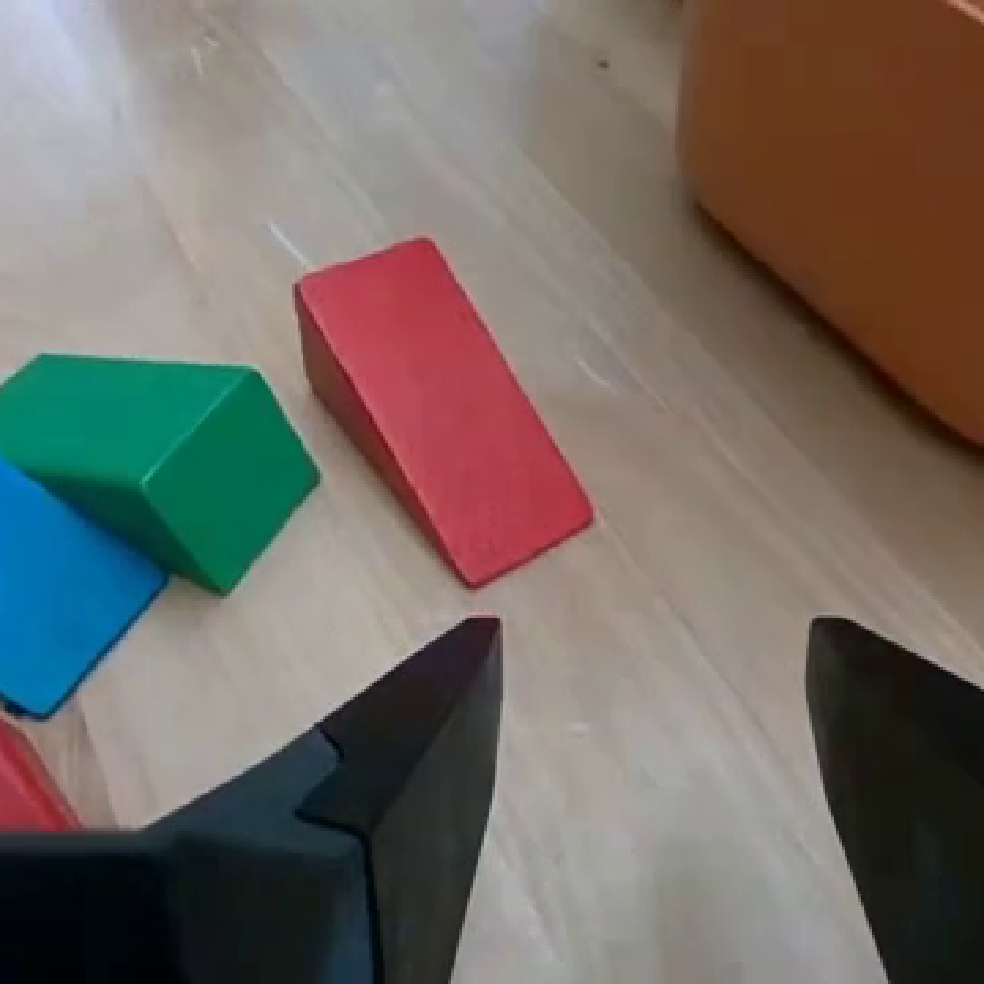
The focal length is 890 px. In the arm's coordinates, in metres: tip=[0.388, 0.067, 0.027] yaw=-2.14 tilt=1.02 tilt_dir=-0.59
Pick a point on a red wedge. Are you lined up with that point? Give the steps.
Red wedge: pixel (435, 408)
Where the gripper would land if lowered vertically: (632, 763)
Error right in the image ≈ -0.035 m
Error up in the image ≈ 0.060 m
Image right, in the arm's axes = (cos(yaw), sin(yaw)) = (cos(-2.14), sin(-2.14)) = (-0.539, -0.842)
Image up, in the arm's axes = (-sin(yaw), cos(yaw)) = (0.842, -0.539)
Move = error right × image right + error up × image up = -0.035 × (-0.539, -0.842) + 0.060 × (0.842, -0.539) = (0.069, -0.003) m
Target = tip + move = (0.388, 0.067) + (0.069, -0.003) = (0.457, 0.064) m
Distance to move = √(0.069² + (-0.003)²) = 0.069 m
Lined up (within 0.02 m)? 0.069 ≥ 0.02, so no
